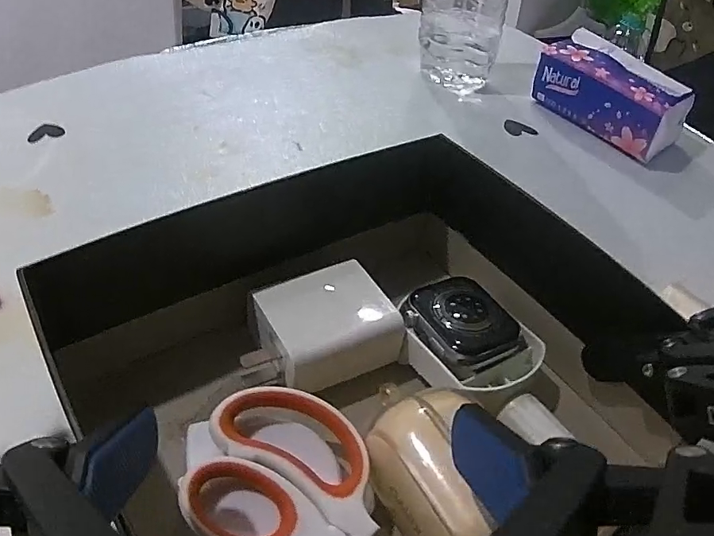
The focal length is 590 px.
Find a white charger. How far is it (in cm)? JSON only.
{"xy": [326, 324], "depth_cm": 22.9}
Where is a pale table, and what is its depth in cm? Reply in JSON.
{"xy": [148, 141], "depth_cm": 37.9}
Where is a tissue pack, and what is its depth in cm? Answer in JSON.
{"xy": [612, 101], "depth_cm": 40.1}
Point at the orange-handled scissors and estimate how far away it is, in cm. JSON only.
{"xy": [279, 479], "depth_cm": 17.4}
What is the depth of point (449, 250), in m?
0.29
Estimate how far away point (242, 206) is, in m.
0.23
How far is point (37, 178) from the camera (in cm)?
34.4
